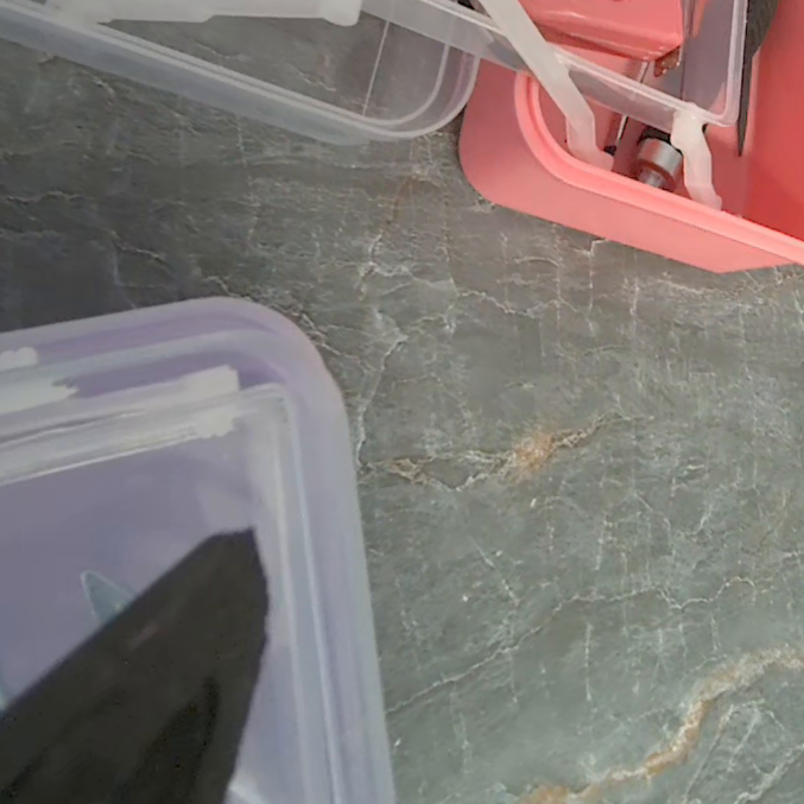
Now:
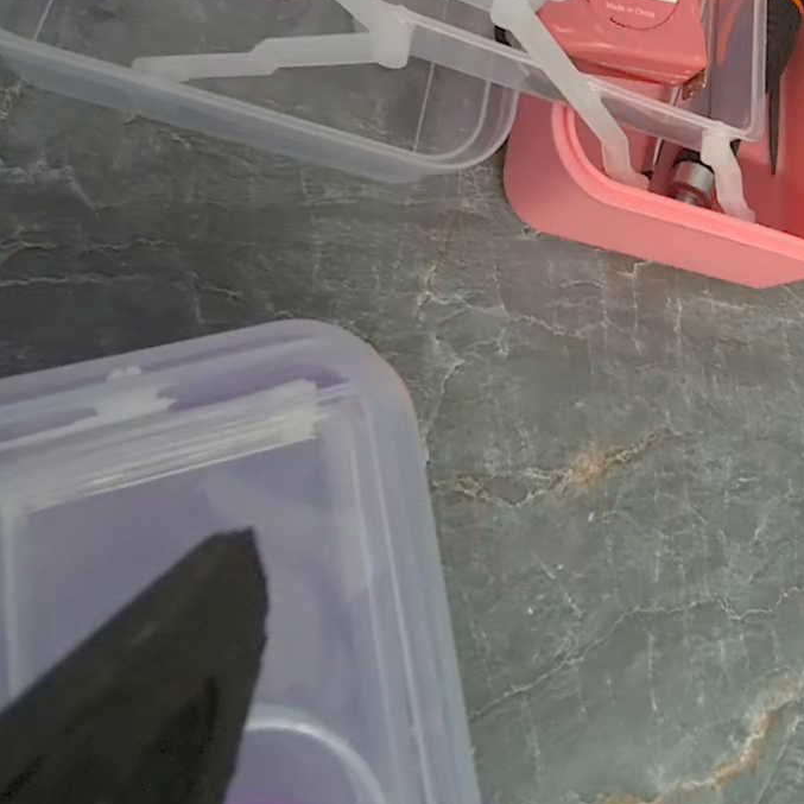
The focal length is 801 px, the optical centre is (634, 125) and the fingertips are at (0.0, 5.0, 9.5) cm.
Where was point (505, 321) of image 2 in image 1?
[453, 296]
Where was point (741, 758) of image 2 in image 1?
[674, 747]
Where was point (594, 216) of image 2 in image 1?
[554, 193]
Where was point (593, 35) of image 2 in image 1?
[563, 2]
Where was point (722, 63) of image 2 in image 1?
[696, 39]
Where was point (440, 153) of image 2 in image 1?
[391, 118]
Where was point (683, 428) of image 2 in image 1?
[633, 413]
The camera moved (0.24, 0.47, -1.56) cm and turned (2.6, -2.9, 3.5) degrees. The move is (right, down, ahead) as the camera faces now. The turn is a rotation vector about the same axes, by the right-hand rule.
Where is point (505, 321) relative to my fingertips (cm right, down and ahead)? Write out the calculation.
Match in image 1: (453, 296)
Lens distortion: small, but non-square pixels can throw off triangulation
Depth by eye ≈ 30.1 cm
Right of the camera ≈ -4.9 cm
Down from the camera ≈ 6.9 cm
Offset = (right, down, depth) - fingertips = (-4.9, 6.9, 30.1) - (0.0, 5.0, 9.5) = (-4.9, 1.9, 20.6) cm
Between the fingers? no
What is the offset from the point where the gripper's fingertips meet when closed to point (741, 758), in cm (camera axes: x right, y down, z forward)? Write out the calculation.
Match in image 1: (674, 747)
Lens distortion: small
Corrected for the turn = (674, 747) rotated by (-2.6, 2.9, -3.5) degrees = (758, 806)
Shift in y = 806 - 758 = 48 px
Pixels from centre = 806 - 125 = 681 px
Depth = (focal length · move down - pixels from centre · move ahead) / shift = (801 · 0.47 - 681 · (-1.56)) / 48 = (376.47 - (-1062.36)) / 48 = 1438.83 / 48 = 30.0 cm
Right of the camera ≈ 4.0 cm
Down from the camera ≈ 22.2 cm
Offset = (right, down, depth) - fingertips = (4.0, 22.2, 30.0) - (0.0, 5.0, 9.5) = (4.0, 17.2, 20.5) cm
Between the fingers? no
